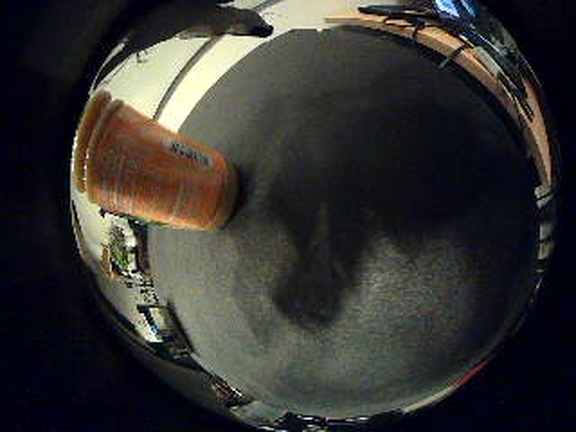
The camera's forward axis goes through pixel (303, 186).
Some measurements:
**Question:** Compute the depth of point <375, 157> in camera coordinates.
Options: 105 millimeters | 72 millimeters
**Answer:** 72 millimeters

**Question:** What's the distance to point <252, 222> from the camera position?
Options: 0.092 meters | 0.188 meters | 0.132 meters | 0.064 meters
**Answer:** 0.092 meters

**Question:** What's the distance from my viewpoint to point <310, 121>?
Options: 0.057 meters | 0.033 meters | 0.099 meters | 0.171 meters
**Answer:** 0.099 meters

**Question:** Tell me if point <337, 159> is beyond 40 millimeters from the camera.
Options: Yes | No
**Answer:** Yes

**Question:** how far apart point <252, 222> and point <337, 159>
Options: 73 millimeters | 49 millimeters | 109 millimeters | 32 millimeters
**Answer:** 73 millimeters

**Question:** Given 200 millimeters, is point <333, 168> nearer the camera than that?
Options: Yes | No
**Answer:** Yes

